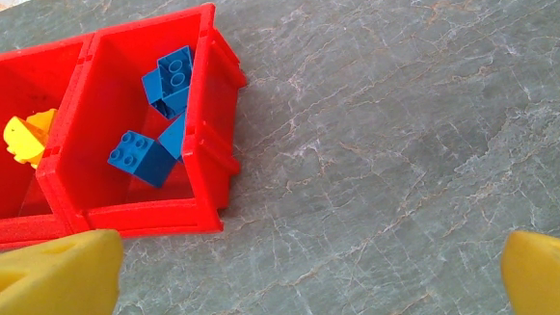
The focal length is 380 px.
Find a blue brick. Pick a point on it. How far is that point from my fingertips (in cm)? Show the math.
Where the fingertips would meet: at (313, 249), depth ≈ 9.3 cm
Blue brick: at (140, 156), depth ≈ 30.5 cm
Ahead = object depth − fingertip depth = 30.5 − 9.3 = 21.2 cm
Right of the fingertips ≈ -14.0 cm
Down from the fingertips ≈ 0.5 cm
Distance = √(ahead² + right² + down²) = √(21.2² + (-14.0)² + 0.5²) = 25.4 cm
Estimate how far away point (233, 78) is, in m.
0.34
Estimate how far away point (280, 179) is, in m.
0.31
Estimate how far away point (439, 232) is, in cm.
25.7
